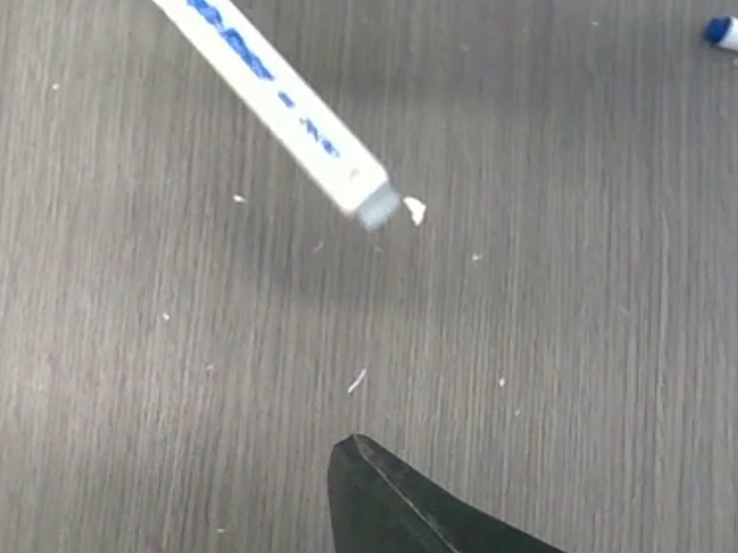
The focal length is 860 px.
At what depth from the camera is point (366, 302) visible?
31.1cm

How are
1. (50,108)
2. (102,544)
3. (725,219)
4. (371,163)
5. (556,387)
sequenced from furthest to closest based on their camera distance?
(725,219) > (556,387) > (50,108) > (102,544) > (371,163)

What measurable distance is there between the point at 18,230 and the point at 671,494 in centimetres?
24.7

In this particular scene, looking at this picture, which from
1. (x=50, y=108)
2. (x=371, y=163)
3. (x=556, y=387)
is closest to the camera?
(x=371, y=163)

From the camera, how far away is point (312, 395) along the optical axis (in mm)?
301

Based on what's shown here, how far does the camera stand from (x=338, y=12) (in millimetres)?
328

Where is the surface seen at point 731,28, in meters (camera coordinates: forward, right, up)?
(0.348, 0.124, 0.087)

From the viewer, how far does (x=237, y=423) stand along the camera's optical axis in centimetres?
29.4

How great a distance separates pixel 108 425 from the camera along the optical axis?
28.4cm

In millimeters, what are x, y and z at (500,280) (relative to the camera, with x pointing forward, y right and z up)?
(323, 45, -2)

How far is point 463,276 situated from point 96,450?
0.143 m

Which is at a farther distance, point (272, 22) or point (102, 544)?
point (272, 22)

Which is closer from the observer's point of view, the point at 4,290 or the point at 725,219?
the point at 4,290

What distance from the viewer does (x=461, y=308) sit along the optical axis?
318 millimetres

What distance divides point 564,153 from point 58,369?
19.7cm

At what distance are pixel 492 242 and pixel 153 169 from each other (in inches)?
4.87

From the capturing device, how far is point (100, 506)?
278mm

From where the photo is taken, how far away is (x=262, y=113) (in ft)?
0.631

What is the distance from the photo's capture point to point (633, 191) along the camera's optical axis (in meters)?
0.339

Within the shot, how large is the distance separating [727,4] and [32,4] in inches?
10.04

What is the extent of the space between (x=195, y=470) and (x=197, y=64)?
5.76 inches

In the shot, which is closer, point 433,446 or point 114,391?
point 114,391

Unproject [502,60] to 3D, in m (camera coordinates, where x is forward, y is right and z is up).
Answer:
(0.338, 0.046, 0.078)
